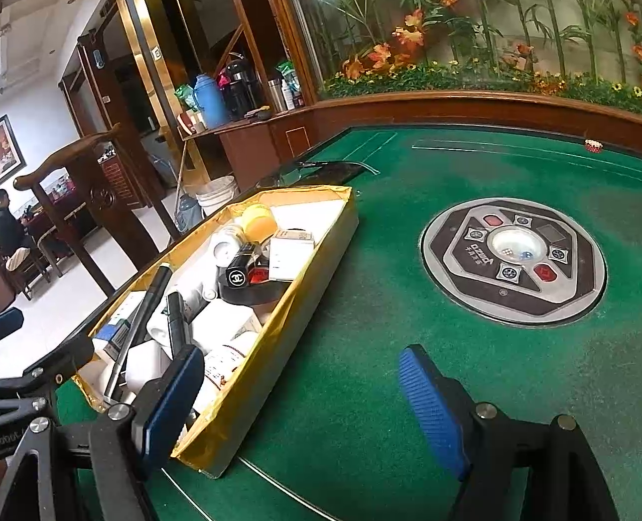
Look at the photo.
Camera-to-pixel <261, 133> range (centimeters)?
146.1 centimeters
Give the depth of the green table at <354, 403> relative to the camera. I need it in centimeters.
17.1 centimeters
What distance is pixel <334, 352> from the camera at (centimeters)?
20.7 centimeters
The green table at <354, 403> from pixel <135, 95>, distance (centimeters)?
429.0 centimeters
